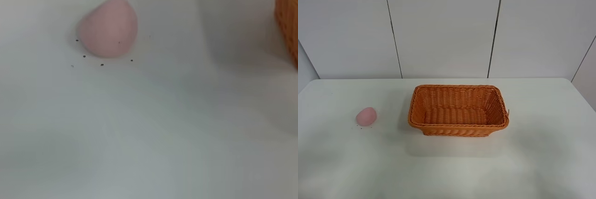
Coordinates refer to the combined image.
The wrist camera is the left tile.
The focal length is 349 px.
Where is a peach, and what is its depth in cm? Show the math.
Pixel: (108, 26)
Edges: (85, 49), (135, 12)
Span in the image = √((135 - 85)² + (49 - 12)²) = 62 px
Real span ≈ 8.6 cm
Distance from the camera = focal length × real span / span in the image = 349 × 8.6 / 62 = 48.4 cm
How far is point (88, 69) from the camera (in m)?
0.44
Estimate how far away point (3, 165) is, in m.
0.36
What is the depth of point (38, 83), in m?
0.42
